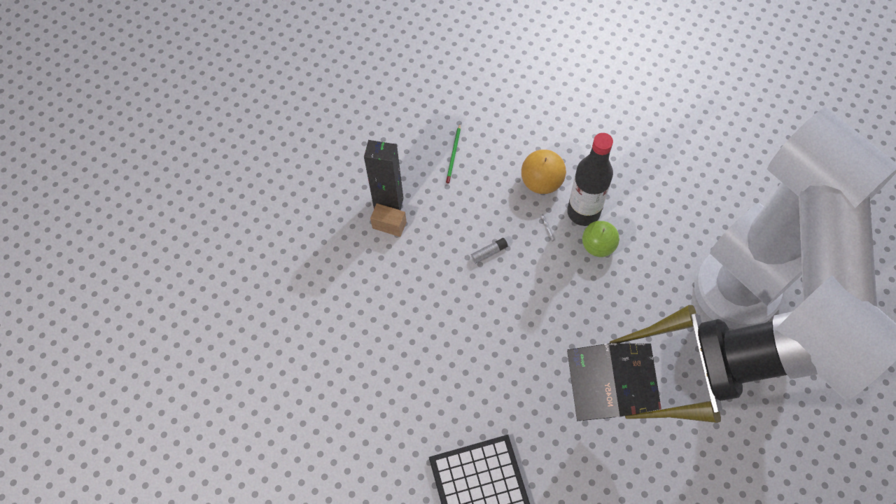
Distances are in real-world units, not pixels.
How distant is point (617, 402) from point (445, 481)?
1.103 feet

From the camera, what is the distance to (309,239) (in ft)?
4.984

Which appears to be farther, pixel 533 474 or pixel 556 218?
pixel 556 218

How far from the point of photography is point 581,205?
4.799 feet

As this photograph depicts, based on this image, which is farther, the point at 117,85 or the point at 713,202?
the point at 117,85

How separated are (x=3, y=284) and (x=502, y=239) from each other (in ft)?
2.847

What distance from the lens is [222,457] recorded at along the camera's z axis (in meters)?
1.358

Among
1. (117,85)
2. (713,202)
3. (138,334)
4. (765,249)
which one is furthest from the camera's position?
(117,85)

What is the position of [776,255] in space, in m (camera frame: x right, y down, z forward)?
(0.478, 0.005, 1.252)

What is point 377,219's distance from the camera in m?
1.487

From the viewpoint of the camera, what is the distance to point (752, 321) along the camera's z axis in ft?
4.617

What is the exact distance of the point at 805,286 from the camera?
1084mm

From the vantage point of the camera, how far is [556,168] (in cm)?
149.6

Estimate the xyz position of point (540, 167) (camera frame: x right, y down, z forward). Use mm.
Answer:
(161, -146, 1493)

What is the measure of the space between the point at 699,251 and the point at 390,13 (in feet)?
2.521

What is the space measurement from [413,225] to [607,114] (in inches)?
16.96

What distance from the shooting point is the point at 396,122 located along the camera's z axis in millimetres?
1621

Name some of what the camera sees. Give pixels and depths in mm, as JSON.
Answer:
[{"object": "pencil", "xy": [453, 155], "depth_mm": 1582}, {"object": "block", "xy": [388, 220], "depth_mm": 1487}]
